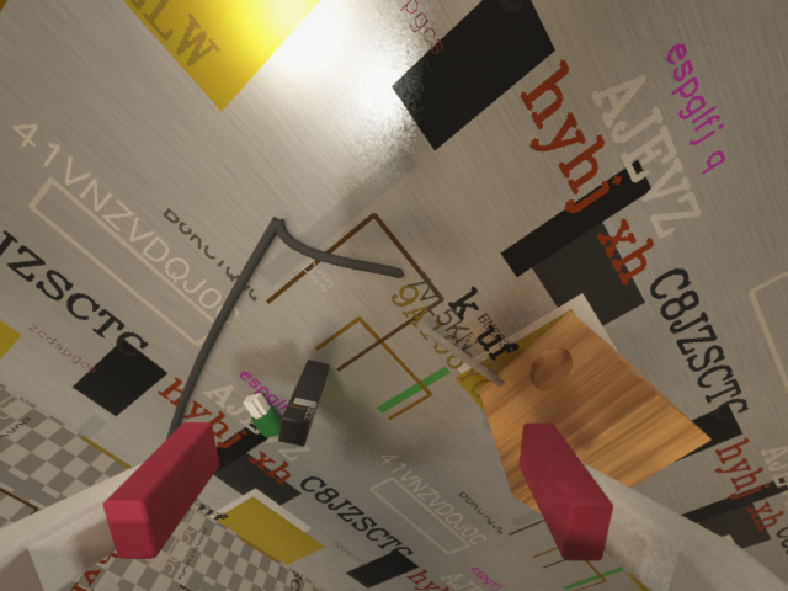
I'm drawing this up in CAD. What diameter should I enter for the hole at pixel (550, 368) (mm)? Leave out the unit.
29

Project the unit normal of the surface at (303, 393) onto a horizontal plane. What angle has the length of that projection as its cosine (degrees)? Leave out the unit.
0

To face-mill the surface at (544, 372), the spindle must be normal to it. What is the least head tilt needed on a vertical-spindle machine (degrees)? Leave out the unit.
90

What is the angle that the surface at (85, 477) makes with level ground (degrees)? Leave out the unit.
90

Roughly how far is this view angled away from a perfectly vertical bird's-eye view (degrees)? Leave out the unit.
24

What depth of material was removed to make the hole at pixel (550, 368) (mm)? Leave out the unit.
4

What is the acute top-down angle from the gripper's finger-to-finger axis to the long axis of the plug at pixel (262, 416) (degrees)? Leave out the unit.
71

